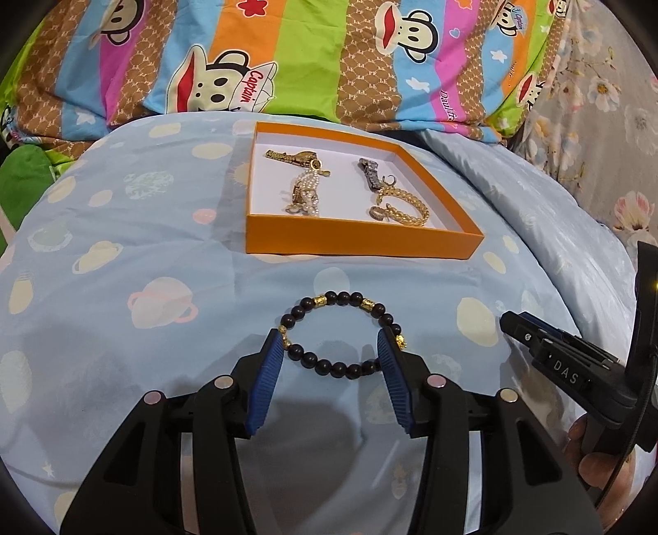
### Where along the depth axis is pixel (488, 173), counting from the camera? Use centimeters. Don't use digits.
Thirty-nine centimetres

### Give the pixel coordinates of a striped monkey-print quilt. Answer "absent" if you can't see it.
(288, 62)

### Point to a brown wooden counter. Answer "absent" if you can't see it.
absent

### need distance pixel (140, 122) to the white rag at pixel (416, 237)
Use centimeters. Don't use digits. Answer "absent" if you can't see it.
absent

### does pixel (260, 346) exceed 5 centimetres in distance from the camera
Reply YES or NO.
YES

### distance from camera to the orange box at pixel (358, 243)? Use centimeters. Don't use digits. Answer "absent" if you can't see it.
Eighteen centimetres

